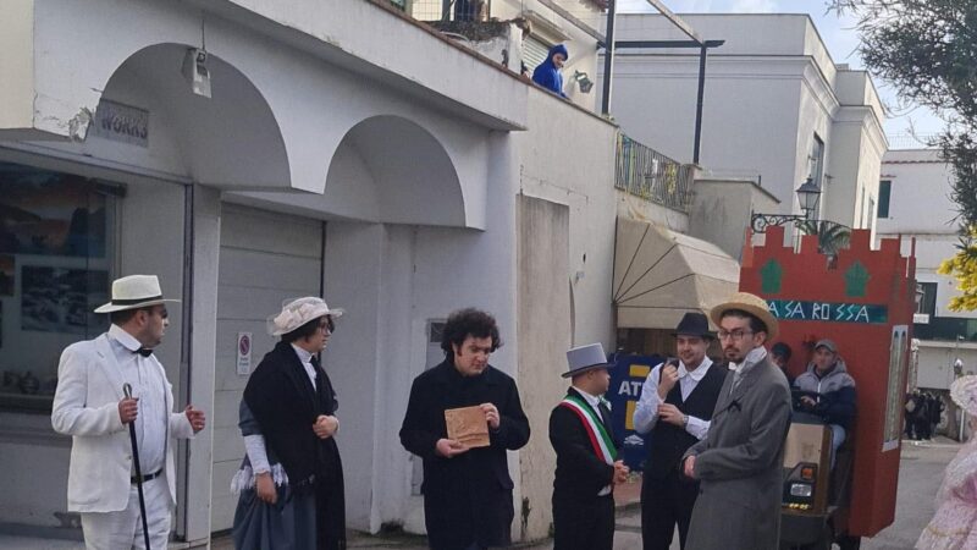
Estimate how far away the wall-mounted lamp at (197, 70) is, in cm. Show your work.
Opposite edges: (193, 47), (199, 96)
True span ≈ 27.3 cm
Span in pixels = sqrt((199 - 193)^2 + (96 - 47)^2) = 49 px
Focal length ≈ 1190 px
Depth = focal length * true span / span in pixels = 1190 * 27.3 / 49 = 663.0 cm
